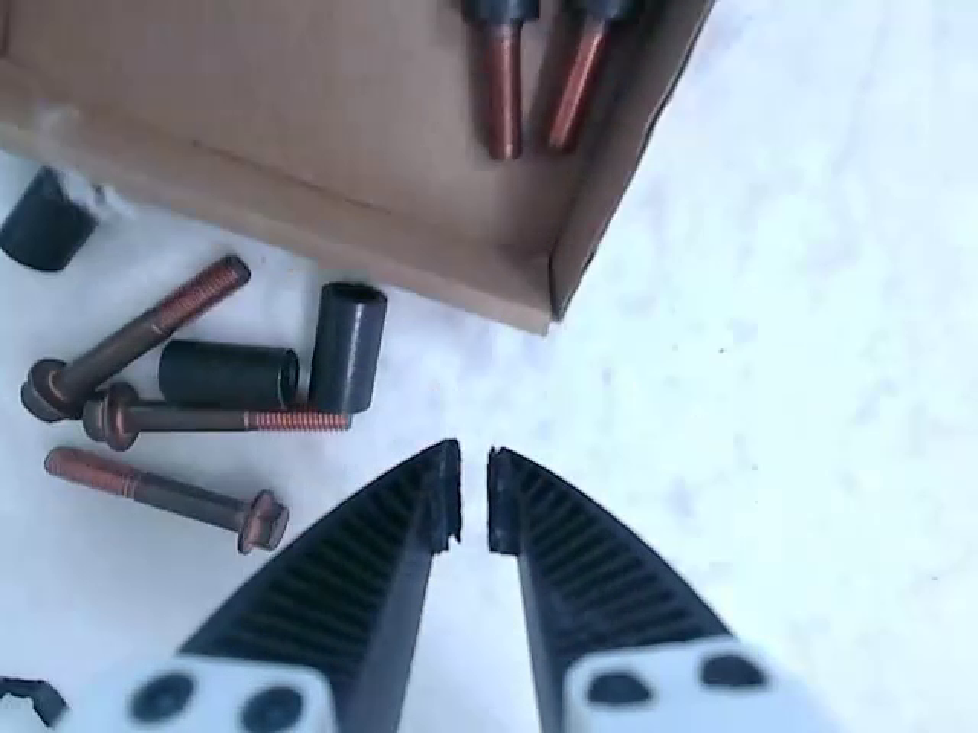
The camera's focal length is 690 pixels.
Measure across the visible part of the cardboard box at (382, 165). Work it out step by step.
True size ≈ 11.4 cm
Edges: (55, 165), (636, 165)
Apparent size = 636 - 55 = 581 px
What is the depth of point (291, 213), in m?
0.15
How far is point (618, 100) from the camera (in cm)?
16.1
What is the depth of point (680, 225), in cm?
18.1
